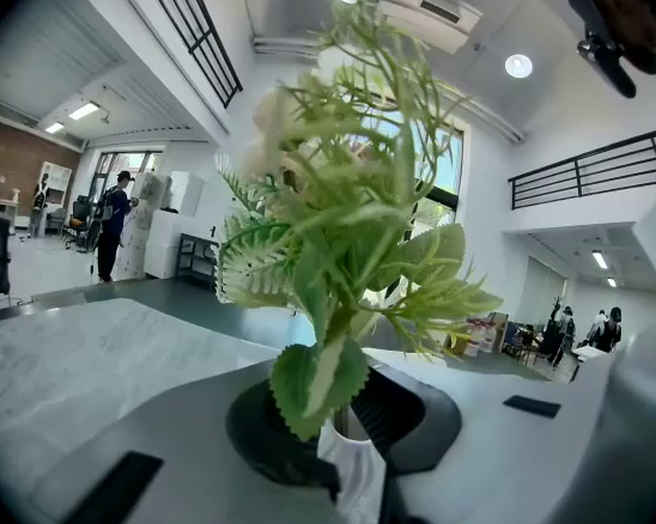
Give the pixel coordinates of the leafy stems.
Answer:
(332,321)

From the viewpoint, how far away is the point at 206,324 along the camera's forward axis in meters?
1.588

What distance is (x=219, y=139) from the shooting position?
254.8 centimetres

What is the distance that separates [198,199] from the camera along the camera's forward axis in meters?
2.688

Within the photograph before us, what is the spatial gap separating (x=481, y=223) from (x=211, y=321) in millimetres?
4708

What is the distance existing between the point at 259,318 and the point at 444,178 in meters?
4.165

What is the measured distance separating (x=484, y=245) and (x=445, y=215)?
1034mm

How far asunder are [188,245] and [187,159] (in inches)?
64.80

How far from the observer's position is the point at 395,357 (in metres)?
0.278

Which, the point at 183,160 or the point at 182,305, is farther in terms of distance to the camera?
the point at 183,160

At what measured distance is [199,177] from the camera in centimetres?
257.3

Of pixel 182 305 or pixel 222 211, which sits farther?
pixel 222 211

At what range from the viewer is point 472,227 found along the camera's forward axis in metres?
2.915

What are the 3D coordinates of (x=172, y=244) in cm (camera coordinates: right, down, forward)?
(-235.0, -26.6, 229.4)

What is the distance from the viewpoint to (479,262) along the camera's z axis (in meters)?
2.957

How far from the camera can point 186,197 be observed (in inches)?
96.82

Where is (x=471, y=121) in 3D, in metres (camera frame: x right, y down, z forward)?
(3.196, -3.242, 2.792)
